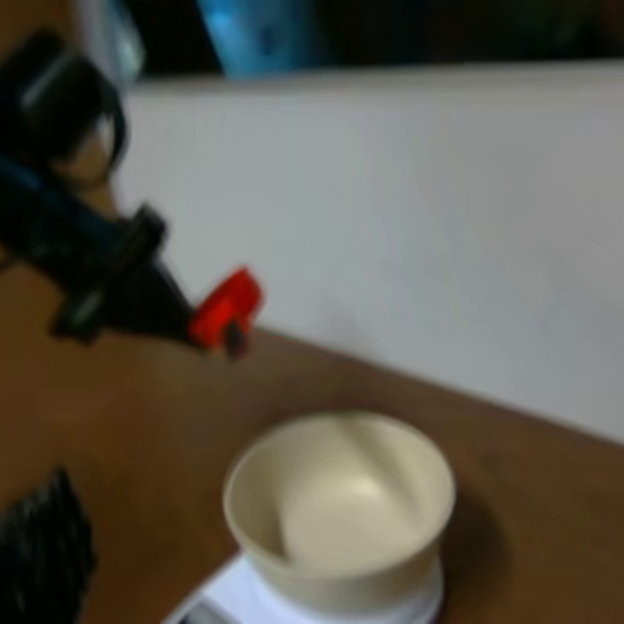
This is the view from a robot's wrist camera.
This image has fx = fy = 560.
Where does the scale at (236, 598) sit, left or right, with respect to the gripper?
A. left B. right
A
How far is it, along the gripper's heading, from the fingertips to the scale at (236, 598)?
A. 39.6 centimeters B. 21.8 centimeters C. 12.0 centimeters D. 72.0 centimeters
B
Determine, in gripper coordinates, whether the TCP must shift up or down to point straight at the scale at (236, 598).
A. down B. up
A
